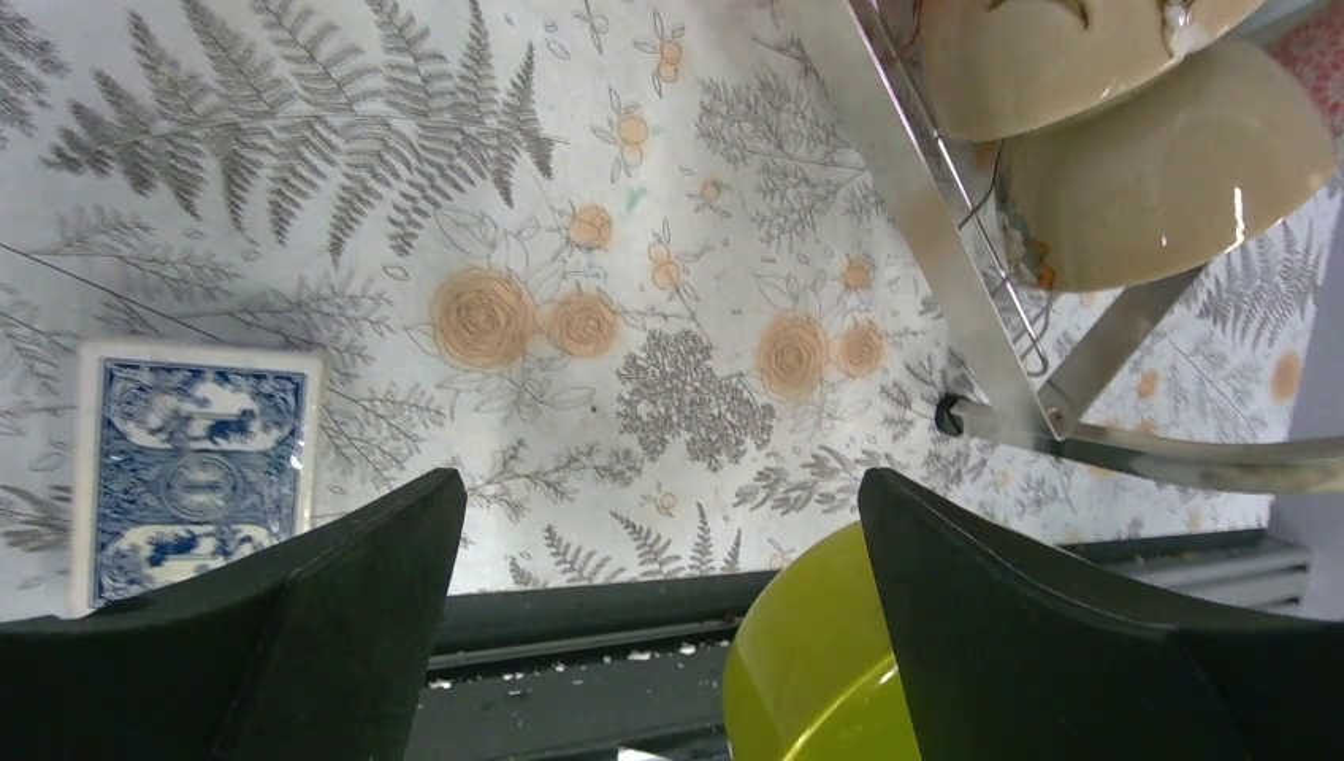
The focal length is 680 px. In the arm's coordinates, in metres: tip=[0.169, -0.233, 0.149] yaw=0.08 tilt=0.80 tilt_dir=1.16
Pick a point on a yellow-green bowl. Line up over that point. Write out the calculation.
Yellow-green bowl: pixel (813, 696)
Spot straight below the gripper: (514, 375)
Gap right in the image ≈ 0.023 m
Gap up in the image ≈ -0.044 m
Image right, in the arm's axes = (cos(yaw), sin(yaw)) = (cos(0.08), sin(0.08)) = (0.997, 0.080)
Image up, in the arm's axes = (-sin(yaw), cos(yaw)) = (-0.080, 0.997)
Move = gap right × image right + gap up × image up = 0.023 × (0.997, 0.080) + (-0.044) × (-0.080, 0.997) = (0.026, -0.042) m
Target = tip + move = (0.169, -0.233) + (0.026, -0.042) = (0.195, -0.275) m
Length of the move = √(0.026² + (-0.042)²) = 0.049 m
Already lined up (within 0.02 m)? 0.049 ≥ 0.02, so no
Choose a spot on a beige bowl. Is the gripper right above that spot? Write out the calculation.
Beige bowl: pixel (1135, 189)
Spot straight below the gripper: (514, 375)
Gap right in the image ≈ 0.196 m
Gap up in the image ≈ 0.073 m
Image right, in the arm's axes = (cos(yaw), sin(yaw)) = (cos(0.08), sin(0.08)) = (0.997, 0.080)
Image up, in the arm's axes = (-sin(yaw), cos(yaw)) = (-0.080, 0.997)
Move = gap right × image right + gap up × image up = 0.196 × (0.997, 0.080) + 0.073 × (-0.080, 0.997) = (0.190, 0.088) m
Target = tip + move = (0.169, -0.233) + (0.190, 0.088) = (0.359, -0.145) m
Length of the move = √(0.190² + 0.088²) = 0.209 m
Lined up (within 0.02 m)? 0.209 ≥ 0.02, so no
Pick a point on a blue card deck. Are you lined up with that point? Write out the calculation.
Blue card deck: pixel (198, 413)
Spot straight below the gripper: (514, 375)
Gap right in the image ≈ -0.105 m
Gap up in the image ≈ -0.003 m
Image right, in the arm's axes = (cos(yaw), sin(yaw)) = (cos(0.08), sin(0.08)) = (0.997, 0.080)
Image up, in the arm's axes = (-sin(yaw), cos(yaw)) = (-0.080, 0.997)
Move = gap right × image right + gap up × image up = -0.105 × (0.997, 0.080) + (-0.003) × (-0.080, 0.997) = (-0.104, -0.011) m
Target = tip + move = (0.169, -0.233) + (-0.104, -0.011) = (0.065, -0.244) m
Length of the move = √((-0.104)² + (-0.011)²) = 0.105 m
Lined up (within 0.02 m)? 0.105 ≥ 0.02, so no
